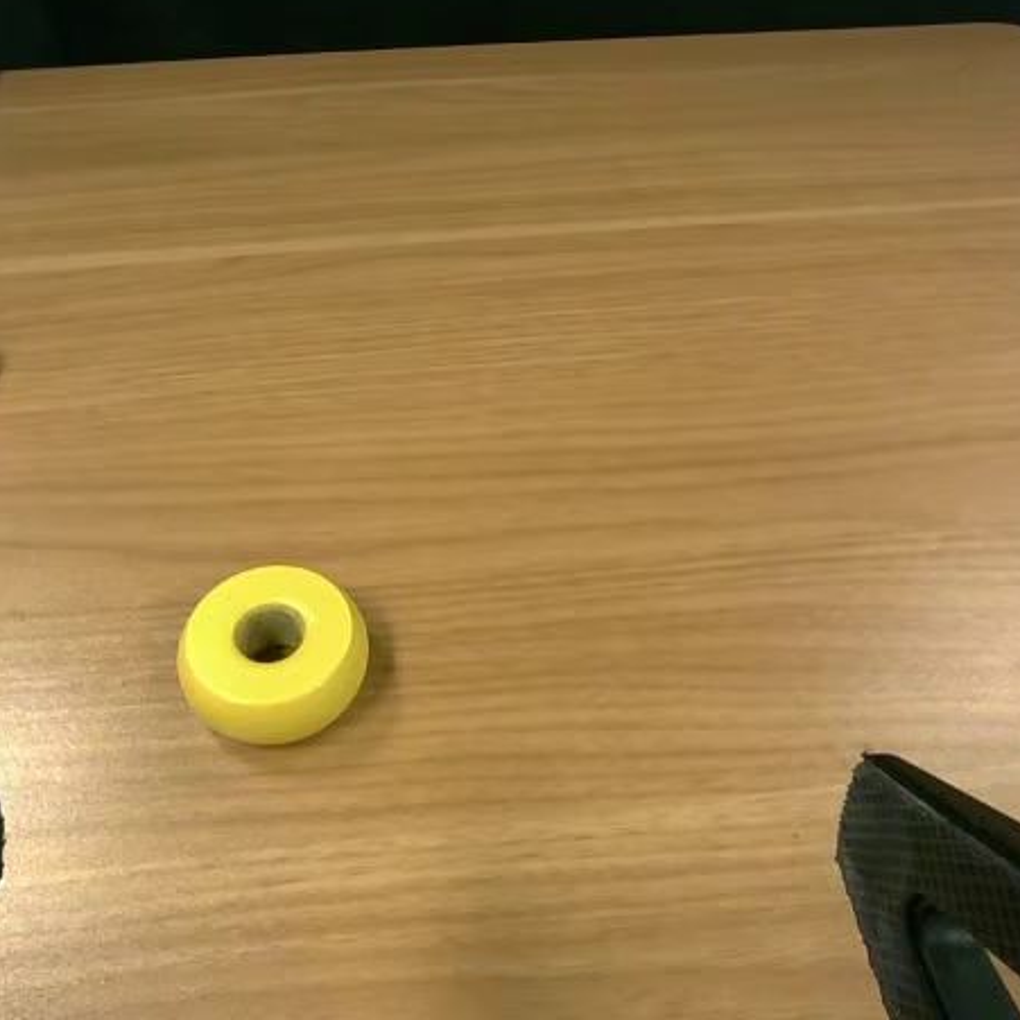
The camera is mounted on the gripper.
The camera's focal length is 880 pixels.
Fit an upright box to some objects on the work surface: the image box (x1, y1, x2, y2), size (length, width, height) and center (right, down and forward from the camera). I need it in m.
yellow ring: [176, 565, 369, 744], [0.045, 0.044, 0.023], [-0.060, 0.040, 0.225] m

